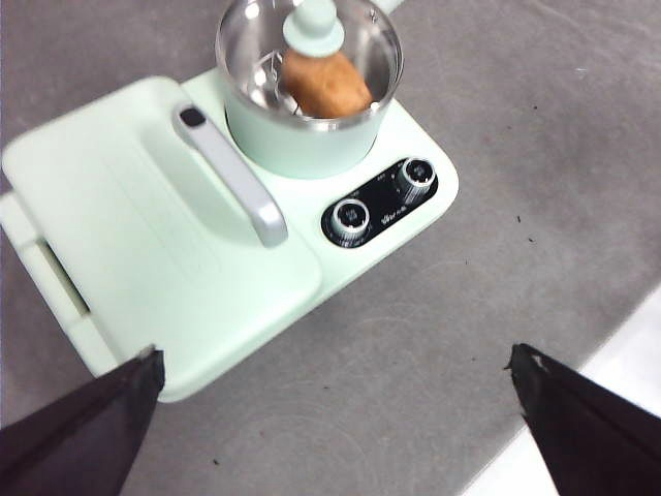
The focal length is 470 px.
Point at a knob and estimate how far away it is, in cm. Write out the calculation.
Pixel: (416, 175)
Endpoints: (404, 200), (423, 160)
Apparent span = √((423 − 404)² + (200 − 160)²) = 44 px
Real span ≈ 4.3 cm
Depth = focal length × real span / apparent span = 470 × 4.3 / 44 = 45.9 cm
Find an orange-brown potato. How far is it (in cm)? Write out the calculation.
Pixel: (328, 90)
Endpoints: (285, 82), (366, 86)
Apparent span = √((366 − 285)² + (86 − 82)²) = 81 px
Real span ≈ 7.0 cm
Depth = focal length × real span / apparent span = 470 × 7.0 / 81 = 40.6 cm
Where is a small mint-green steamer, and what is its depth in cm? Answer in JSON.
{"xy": [294, 145], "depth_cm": 39.1}
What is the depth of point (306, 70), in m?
0.392
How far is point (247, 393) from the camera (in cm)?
42.5
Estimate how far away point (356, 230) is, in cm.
41.3
